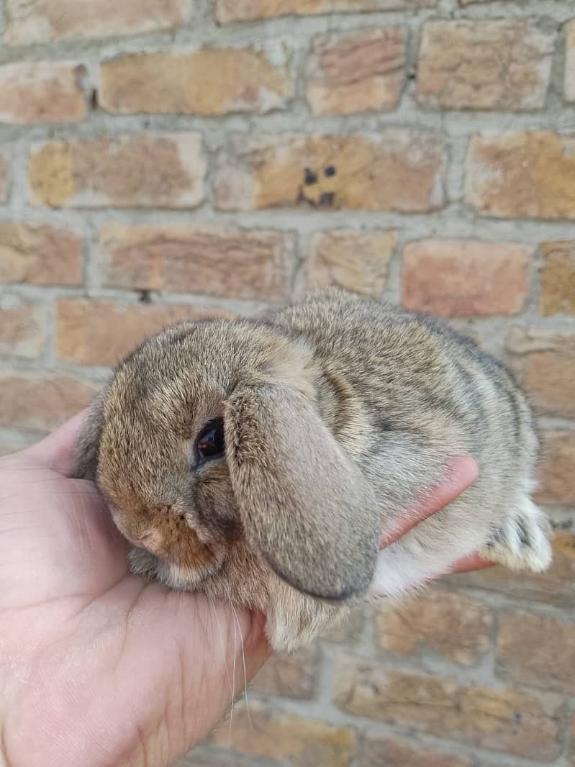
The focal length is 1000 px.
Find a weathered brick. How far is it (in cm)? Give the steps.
Position in the image: (453, 709)
Opposite edges: (336, 681), (560, 734)
Apparent size = sqrt((560 - 336)^2 + (734 - 681)^2) = 230 px
Real size: about 21.5 cm
Distance = focal length * real size / apparent size = 1000 * 21.5 / 230 = 93.5 cm
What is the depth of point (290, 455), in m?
0.56
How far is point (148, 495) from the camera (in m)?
0.62
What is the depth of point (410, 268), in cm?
88.4
